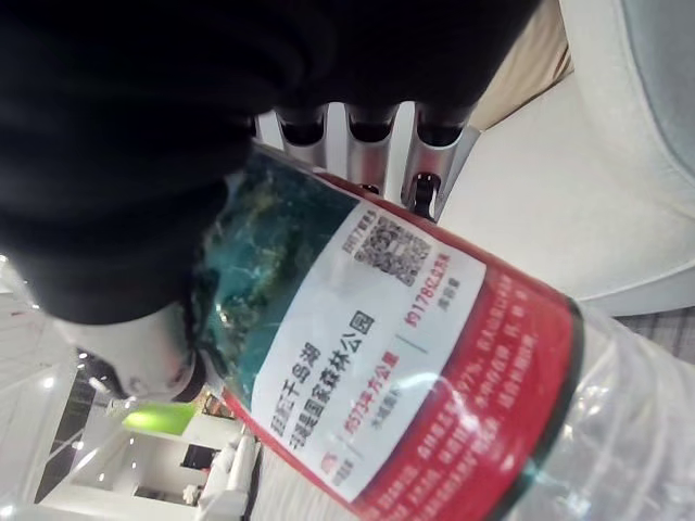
Q: How far is pixel (503, 381) from where the picture was taken? Give it in metres. Format: JSON
A: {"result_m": 0.062}
Q: Which is farther out, pixel (590, 177) or pixel (417, 177)? Format: JSON
A: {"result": "pixel (590, 177)"}
Q: Say how far pixel (426, 486) is from pixel (503, 381). Give it in metres. Format: JSON
A: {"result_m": 0.025}
Q: what depth is pixel (644, 75) at
Give it in metres. Format: JSON
A: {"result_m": 0.276}
